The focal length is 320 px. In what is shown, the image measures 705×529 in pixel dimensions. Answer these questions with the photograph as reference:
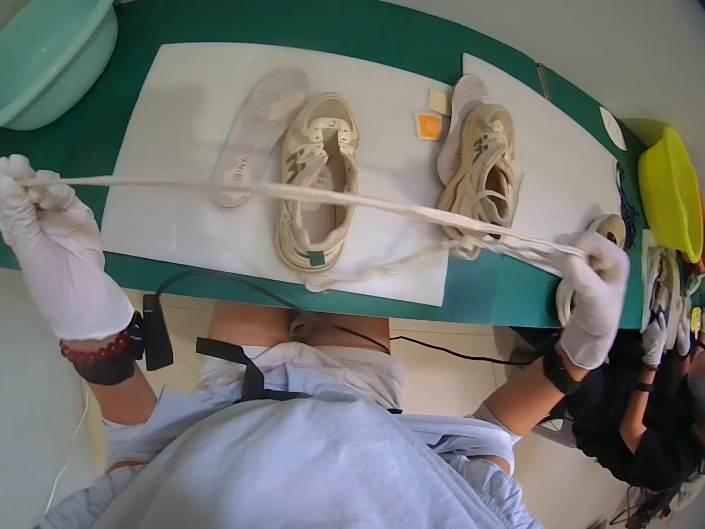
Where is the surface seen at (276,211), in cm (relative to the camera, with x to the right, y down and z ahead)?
(-9.5, -6.8, 38.9)

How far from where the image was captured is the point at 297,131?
36.6cm

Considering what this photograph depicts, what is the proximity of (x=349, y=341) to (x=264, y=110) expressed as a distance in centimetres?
41.7

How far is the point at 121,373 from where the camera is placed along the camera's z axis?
0.650 ft

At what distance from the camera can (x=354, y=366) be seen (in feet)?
1.764

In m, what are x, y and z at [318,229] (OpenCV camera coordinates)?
(-0.040, -0.043, 0.377)

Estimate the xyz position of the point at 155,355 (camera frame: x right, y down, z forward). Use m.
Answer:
(-0.182, 0.085, 0.244)

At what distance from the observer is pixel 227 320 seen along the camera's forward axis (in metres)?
0.522

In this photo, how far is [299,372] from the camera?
0.428 m

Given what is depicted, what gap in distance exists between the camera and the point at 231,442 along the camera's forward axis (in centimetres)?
20.5

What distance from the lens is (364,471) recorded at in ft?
0.696

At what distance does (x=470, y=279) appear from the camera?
1.531 ft

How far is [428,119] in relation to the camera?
44.8cm

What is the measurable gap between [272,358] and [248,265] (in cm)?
22.7
